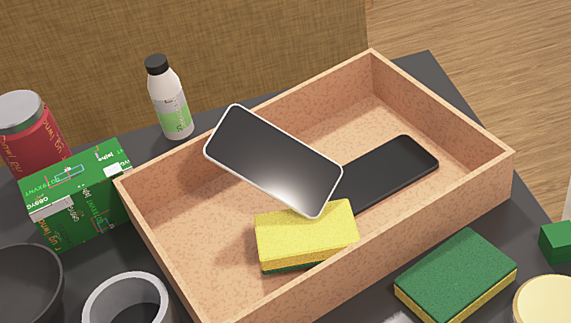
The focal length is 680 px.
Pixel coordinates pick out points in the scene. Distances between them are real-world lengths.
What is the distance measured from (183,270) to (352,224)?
7.99 inches

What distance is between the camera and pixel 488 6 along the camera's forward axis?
2.383 meters

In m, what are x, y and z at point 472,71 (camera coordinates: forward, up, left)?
(2.150, 0.283, -0.588)

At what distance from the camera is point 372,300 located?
0.724 m

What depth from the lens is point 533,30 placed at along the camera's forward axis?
2.252 meters

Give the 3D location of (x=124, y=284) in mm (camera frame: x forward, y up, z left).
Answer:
(739, -133, 174)

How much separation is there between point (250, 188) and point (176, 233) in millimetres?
108

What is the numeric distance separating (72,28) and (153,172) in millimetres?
536

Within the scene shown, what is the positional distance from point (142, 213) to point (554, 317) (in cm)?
48.6

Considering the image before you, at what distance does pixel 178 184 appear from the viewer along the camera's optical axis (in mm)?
857

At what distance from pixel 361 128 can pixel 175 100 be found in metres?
0.252

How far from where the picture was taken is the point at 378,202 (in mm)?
812

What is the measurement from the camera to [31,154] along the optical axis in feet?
2.839

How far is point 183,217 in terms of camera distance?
0.846 meters

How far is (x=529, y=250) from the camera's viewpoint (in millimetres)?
740

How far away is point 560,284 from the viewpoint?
2.184 feet

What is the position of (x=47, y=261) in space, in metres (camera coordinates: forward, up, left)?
(0.792, -0.117, 0.277)
